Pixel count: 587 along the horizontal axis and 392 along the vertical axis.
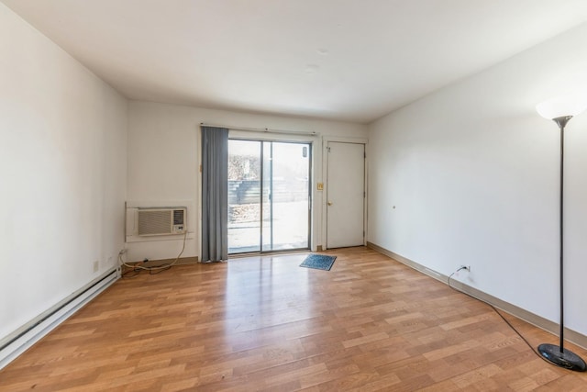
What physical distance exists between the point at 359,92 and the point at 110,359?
3.73 metres

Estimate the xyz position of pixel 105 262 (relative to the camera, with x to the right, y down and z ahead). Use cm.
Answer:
(-241, 85, 282)

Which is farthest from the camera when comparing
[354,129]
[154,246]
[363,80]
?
[354,129]

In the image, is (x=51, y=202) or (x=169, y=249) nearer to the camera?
(x=51, y=202)

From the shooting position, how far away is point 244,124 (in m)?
3.80

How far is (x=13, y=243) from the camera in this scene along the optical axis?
65.1 inches

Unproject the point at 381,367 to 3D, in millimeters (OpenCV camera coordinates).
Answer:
(618, 1210, 1544)

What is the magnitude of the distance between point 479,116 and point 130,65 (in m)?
3.91

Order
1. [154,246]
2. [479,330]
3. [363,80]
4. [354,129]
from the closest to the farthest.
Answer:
[479,330] → [363,80] → [154,246] → [354,129]

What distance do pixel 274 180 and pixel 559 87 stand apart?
3.51 m

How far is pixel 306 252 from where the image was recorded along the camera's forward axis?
14.0ft

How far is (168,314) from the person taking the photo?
2182mm

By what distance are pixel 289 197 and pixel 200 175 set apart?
1625 mm

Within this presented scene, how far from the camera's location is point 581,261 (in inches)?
69.5

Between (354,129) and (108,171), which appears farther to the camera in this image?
(354,129)

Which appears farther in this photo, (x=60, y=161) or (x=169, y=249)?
(x=169, y=249)

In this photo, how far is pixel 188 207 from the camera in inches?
141

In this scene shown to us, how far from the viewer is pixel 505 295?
2.26 metres

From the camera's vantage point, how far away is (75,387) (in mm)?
1369

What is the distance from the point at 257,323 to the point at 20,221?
2072 mm

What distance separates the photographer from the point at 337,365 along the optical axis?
1.56m

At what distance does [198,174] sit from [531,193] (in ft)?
13.5

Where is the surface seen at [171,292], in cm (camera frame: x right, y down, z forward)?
(-146, 116, 264)
